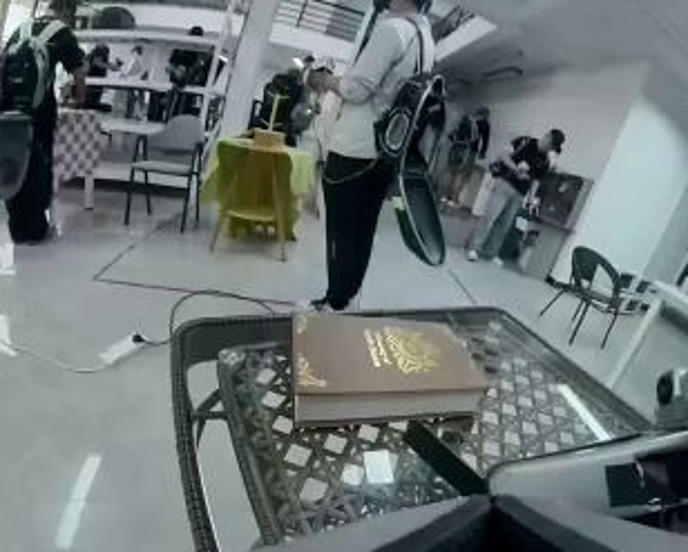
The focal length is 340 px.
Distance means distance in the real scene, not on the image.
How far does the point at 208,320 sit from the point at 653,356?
3.242 metres

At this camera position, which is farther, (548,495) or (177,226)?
(177,226)

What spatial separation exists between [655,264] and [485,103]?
3.697 metres

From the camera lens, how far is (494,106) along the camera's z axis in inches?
187.69

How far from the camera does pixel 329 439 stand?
32.9 centimetres

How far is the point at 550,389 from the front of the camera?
1.476ft

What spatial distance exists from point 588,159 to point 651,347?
2.175 m

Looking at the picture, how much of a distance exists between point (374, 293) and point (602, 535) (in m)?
2.190

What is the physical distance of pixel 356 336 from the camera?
1.341 ft

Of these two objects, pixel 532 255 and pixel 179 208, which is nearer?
pixel 179 208

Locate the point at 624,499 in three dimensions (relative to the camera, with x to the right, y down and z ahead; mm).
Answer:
(104, 90, 83)

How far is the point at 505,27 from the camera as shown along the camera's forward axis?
330.0cm

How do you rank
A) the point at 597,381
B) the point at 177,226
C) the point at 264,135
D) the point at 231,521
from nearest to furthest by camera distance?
the point at 231,521 → the point at 597,381 → the point at 264,135 → the point at 177,226

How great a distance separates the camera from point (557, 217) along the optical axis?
10.733 ft

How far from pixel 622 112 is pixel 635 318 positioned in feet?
7.693

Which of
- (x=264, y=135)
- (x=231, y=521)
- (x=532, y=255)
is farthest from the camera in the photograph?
(x=532, y=255)

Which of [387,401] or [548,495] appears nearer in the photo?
[548,495]

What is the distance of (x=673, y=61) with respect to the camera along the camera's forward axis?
81.78 inches

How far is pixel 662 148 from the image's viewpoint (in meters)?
2.601

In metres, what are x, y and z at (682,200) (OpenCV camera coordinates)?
(3.950, -1.176, 2.764)

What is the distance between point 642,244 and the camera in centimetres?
298.7

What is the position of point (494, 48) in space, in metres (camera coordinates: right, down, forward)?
(1.773, -3.261, 4.051)

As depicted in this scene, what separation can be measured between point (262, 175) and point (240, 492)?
2177mm
